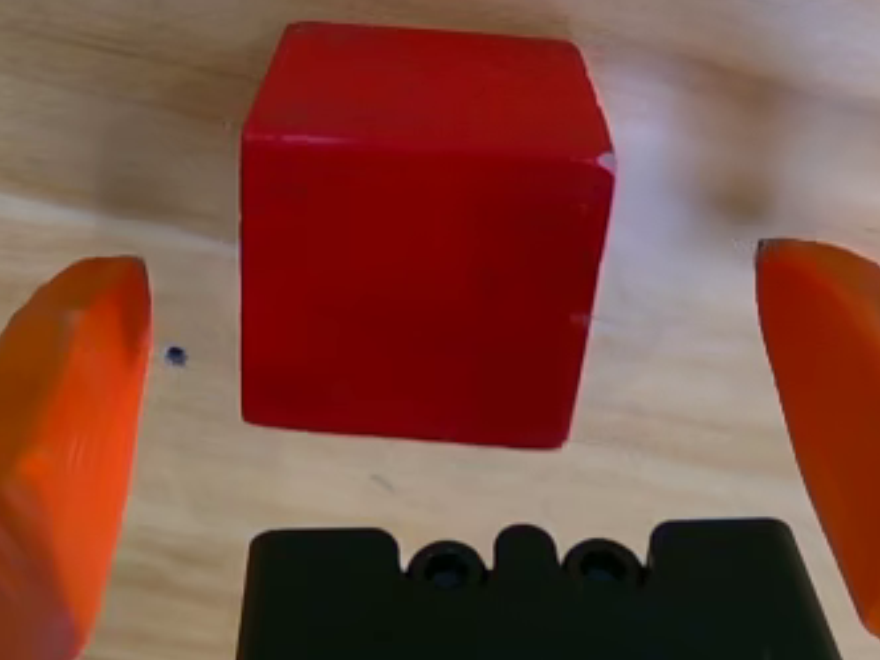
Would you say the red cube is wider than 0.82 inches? yes
